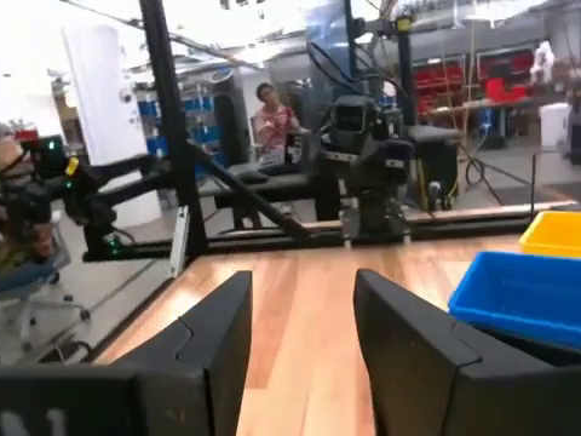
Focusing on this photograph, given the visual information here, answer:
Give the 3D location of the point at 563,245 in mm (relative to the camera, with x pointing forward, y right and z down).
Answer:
(427, 287, 29)

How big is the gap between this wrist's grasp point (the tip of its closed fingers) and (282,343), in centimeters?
37.8

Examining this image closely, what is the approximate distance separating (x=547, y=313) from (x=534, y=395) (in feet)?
1.148

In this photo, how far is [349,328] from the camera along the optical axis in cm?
47.7

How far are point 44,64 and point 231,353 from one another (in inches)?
162.29

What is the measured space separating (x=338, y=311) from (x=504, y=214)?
47.0 centimetres

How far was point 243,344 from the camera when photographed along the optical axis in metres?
0.087

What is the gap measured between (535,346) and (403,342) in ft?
0.707

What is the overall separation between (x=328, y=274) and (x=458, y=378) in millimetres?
591

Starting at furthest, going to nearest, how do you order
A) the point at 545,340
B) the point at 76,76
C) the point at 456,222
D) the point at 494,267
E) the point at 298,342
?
the point at 76,76 > the point at 456,222 > the point at 298,342 > the point at 494,267 > the point at 545,340

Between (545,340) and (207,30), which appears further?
(207,30)

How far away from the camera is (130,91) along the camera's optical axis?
336.2cm

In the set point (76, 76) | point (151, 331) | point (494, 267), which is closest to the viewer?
point (494, 267)

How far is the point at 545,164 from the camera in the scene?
4.339 meters

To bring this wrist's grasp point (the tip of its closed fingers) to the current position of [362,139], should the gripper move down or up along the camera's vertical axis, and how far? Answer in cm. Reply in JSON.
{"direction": "up", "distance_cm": 13.3}

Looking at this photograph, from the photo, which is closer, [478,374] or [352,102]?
[478,374]

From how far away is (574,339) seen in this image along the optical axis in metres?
0.232

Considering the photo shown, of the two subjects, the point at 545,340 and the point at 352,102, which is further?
the point at 352,102

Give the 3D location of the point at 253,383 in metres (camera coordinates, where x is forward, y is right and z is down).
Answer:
(0.402, -0.039, 0.172)

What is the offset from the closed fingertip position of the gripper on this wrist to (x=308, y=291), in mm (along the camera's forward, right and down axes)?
(486, 22, 92)

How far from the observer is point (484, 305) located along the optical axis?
1.086 feet

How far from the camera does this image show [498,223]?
2.427ft

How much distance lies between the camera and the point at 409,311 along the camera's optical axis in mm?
79

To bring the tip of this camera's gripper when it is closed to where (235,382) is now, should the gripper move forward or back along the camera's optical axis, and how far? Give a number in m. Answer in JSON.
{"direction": "back", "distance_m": 0.031}

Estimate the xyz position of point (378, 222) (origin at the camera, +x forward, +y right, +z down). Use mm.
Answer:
(749, 164, 8)

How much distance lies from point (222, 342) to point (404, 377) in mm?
36

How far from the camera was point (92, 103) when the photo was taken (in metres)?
3.152
